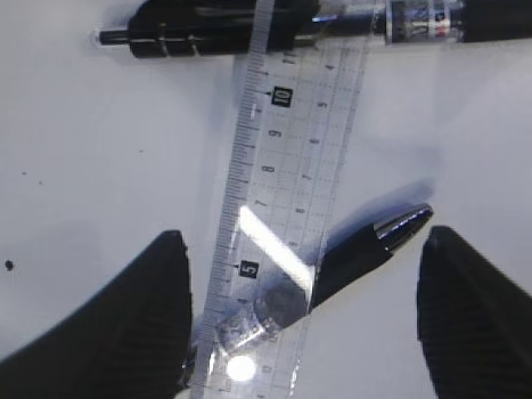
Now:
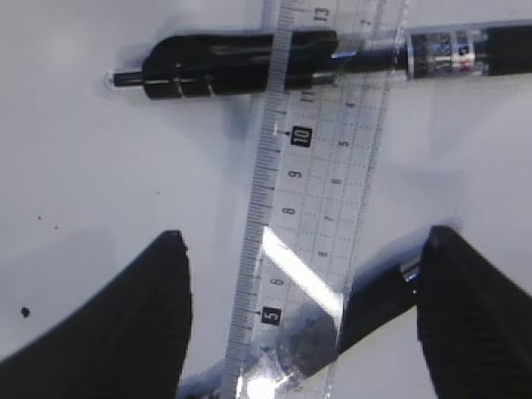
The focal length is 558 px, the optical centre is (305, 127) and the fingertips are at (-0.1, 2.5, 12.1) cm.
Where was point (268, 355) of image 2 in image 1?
[245, 307]
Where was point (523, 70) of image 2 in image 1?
[497, 37]
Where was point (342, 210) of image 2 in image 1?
[319, 169]
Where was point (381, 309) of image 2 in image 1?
[355, 263]
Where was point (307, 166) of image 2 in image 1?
[287, 126]
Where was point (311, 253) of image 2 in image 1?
[289, 210]
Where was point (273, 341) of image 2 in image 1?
[251, 294]
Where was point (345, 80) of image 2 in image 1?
[326, 43]
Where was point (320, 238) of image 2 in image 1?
[298, 196]
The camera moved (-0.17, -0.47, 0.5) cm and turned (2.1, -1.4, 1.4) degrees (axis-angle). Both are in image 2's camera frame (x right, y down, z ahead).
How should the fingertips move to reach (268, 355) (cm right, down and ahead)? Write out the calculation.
In image 1: (245, 307)
Lens distortion: small
Corrected for the turn = (245, 307) rotated by (-2.1, 1.4, -1.4) degrees = (263, 331)
Shift in y = 331 - 355 = -24 px
Pixels from centre = 331 - 127 = 204 px
Depth = (focal length * move down - pixels from centre * move ahead) / shift = (558 * (-0.47) - 204 * 0.5) / (-24) = (-262.26 - 102) / (-24) = -364.26 / (-24) = 15.2 cm
Right of the camera = (x - centre x) * depth / focal length = (268 - 305) * 15.2 / 558 = -1.0 cm
Down from the camera = (y - centre y) * depth / focal length = (355 - 127) * 15.2 / 558 = 6.2 cm
From the fingertips = (right, down, depth) - fingertips = (-1.0, 6.2, 15.2) - (-0.1, 2.5, 12.1) = (-0.9, 3.7, 3.1) cm
Would closing now pinch that exact spot? no
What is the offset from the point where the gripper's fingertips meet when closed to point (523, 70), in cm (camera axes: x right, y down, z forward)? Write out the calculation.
In image 1: (497, 37)
Lens distortion: small
Corrected for the turn = (497, 37) rotated by (-2.1, 1.4, -1.4) degrees = (509, 52)
Shift in y = 52 - 70 = -18 px
Pixels from centre = 52 - 127 = -75 px
Depth = (focal length * move down - pixels from centre * move ahead) / shift = (558 * (-0.47) - (-75) * 0.5) / (-18) = (-262.26 - (-37.5)) / (-18) = -224.76 / (-18) = 12.5 cm
Right of the camera = (x - centre x) * depth / focal length = (523 - 305) * 12.5 / 558 = 4.9 cm
Down from the camera = (y - centre y) * depth / focal length = (70 - 127) * 12.5 / 558 = -1.3 cm
From the fingertips = (right, down, depth) - fingertips = (4.9, -1.3, 12.5) - (-0.1, 2.5, 12.1) = (5.0, -3.8, 0.4) cm
Would closing now pinch that exact spot? no
